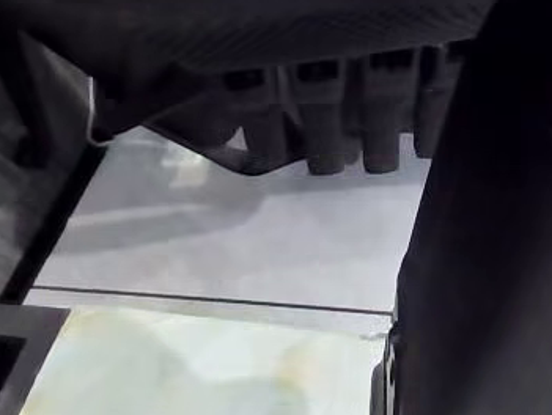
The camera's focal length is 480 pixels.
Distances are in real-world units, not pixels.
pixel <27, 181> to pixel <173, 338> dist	77 centimetres
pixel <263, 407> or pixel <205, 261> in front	pixel <263, 407>
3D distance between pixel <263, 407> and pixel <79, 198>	83 centimetres
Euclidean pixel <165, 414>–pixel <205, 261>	62 centimetres
